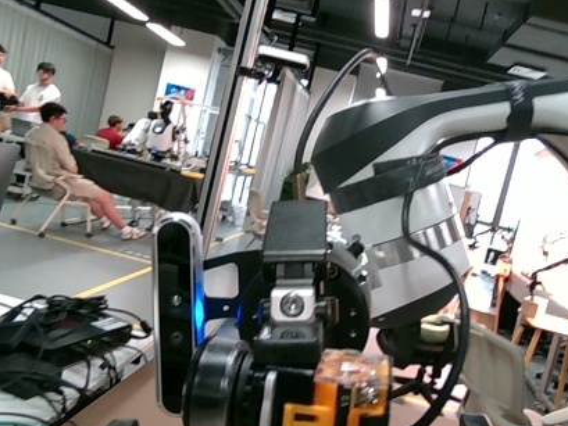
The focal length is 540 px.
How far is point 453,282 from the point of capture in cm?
40.5

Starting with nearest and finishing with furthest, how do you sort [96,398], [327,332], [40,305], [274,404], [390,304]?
[274,404]
[327,332]
[390,304]
[96,398]
[40,305]

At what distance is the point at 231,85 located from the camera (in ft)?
4.289

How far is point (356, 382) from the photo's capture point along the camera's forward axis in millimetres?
263

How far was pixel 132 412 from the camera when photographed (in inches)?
40.27

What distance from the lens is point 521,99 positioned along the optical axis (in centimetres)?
41.7

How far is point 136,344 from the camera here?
132.3cm

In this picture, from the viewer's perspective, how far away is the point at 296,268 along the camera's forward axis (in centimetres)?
29.7

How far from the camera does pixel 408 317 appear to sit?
0.412 metres

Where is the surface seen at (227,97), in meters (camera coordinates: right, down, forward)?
(-0.134, -0.277, 1.319)

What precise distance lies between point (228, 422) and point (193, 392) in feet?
0.079

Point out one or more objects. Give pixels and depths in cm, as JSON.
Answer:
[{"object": "switch", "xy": [335, 410], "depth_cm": 26.0}]

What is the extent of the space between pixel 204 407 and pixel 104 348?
1045mm

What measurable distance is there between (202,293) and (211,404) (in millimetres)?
68

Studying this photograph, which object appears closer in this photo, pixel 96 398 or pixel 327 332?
pixel 327 332

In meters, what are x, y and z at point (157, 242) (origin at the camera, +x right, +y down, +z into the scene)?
(-0.073, 0.017, 0.320)

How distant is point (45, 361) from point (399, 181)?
0.958 meters

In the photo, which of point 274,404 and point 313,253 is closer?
point 274,404
